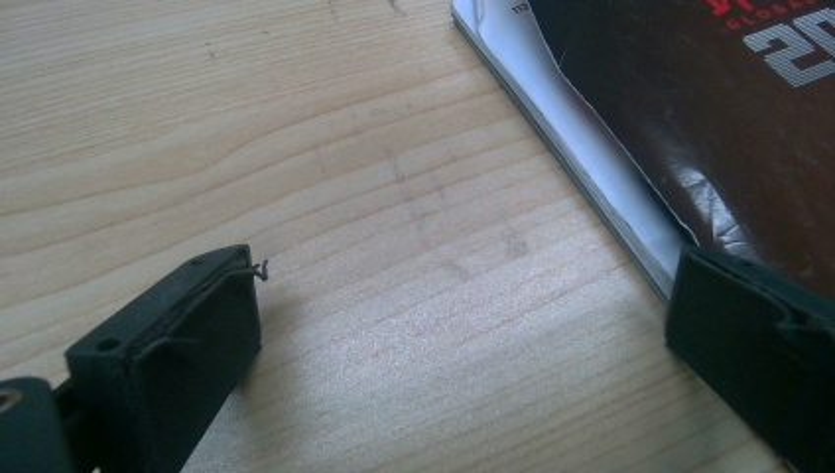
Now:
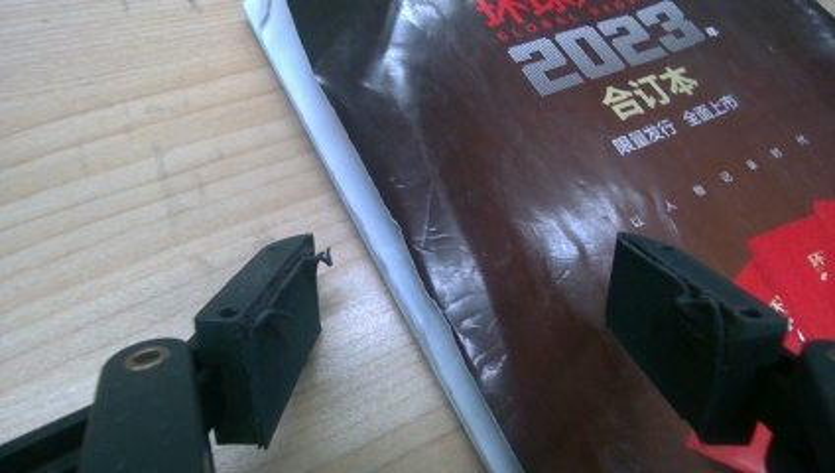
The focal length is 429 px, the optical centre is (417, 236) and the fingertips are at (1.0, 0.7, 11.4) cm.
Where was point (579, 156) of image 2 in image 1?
out of view
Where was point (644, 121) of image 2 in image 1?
out of view
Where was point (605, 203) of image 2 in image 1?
out of view
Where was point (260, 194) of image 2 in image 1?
[502, 196]
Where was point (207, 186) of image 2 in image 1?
[446, 188]
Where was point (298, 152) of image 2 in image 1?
[531, 153]
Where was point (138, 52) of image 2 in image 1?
[354, 57]
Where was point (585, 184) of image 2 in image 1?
out of view
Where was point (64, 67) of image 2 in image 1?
[289, 75]
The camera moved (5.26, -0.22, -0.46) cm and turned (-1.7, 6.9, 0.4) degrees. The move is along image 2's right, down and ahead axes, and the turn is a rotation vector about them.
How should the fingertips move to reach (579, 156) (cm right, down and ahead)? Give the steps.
In image 1: out of view, so can't triangulate
Estimated depth ≈ 12.8 cm
Right of the camera = (x − centre x) × depth / focal length = (579 − 417) × 12.8 / 429 = 4.8 cm
Down from the camera = (y − centre y) × depth / focal length = (156 − 236) × 12.8 / 429 = -2.4 cm
Offset = (right, down, depth) − fingertips = (4.8, -2.4, 12.8) − (1.0, 0.7, 11.4) = (3.8, -3.1, 1.4) cm
Between the fingers? no
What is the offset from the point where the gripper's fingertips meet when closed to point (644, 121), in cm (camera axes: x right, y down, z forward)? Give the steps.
In image 1: out of view, so can't triangulate
Estimated depth ≈ 13.8 cm
Right of the camera = (x − centre x) × depth / focal length = (644 − 417) × 13.8 / 429 = 7.3 cm
Down from the camera = (y − centre y) × depth / focal length = (121 − 236) × 13.8 / 429 = -3.7 cm
Offset = (right, down, depth) − fingertips = (7.3, -3.7, 13.8) − (1.0, 0.7, 11.4) = (6.3, -4.4, 2.4) cm
Between the fingers? no
